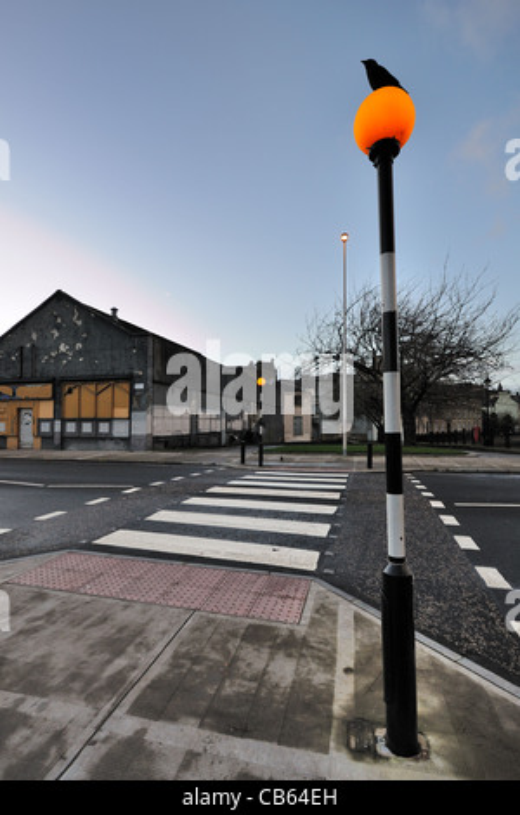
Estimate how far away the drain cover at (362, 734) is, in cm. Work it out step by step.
Edge pixels: (360, 718), (360, 754)
True size ≈ 20.1 cm
Size in the image = 754 − 718 = 36 px
Focal length ≈ 380 px
Distance from the camera = focal length × true size / size in the image = 380 × 20.1 / 36 = 212.2 cm
